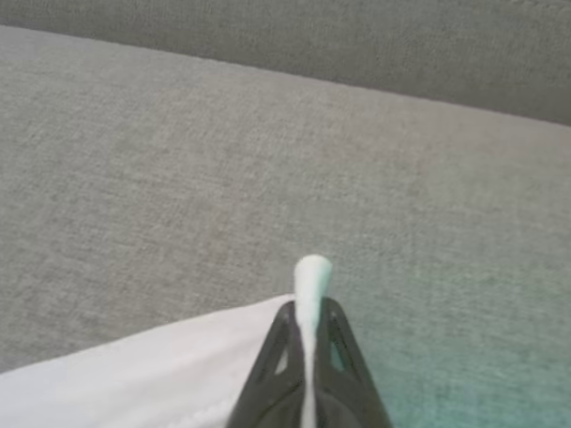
(1) So how far is pixel <498, 377> from the stitched back cushion @ <303, 24>?
A. 235 millimeters
B. 477 millimeters
Solution: A
(2) How far is pixel <277, 216> from pixel <52, 287>?
A. 16 millimeters
B. 106 millimeters
C. 30 millimeters
D. 56 millimeters
Solution: D
(3) Is it more than 120 millimeters from the camera to the stitched back cushion @ <303, 24>?
A. No
B. Yes
Solution: B
(4) What's the depth to pixel <52, 287>?
A. 109 millimeters
B. 37 millimeters
C. 63 millimeters
D. 187 millimeters
Solution: A
(5) i need the depth for pixel <277, 216>
A. 120 millimeters
B. 63 millimeters
C. 230 millimeters
D. 438 millimeters
Solution: A
(6) I'd like the distance from the camera to pixel <219, 185>.
A. 78 millimeters
B. 48 millimeters
C. 127 millimeters
D. 30 millimeters
Solution: C
(7) Range to pixel <158, 30>?
A. 298 millimeters
B. 552 millimeters
Solution: A
(8) Give the depth of pixel <498, 377> relative to the camera.
A. 93 millimeters
B. 44 millimeters
Solution: A
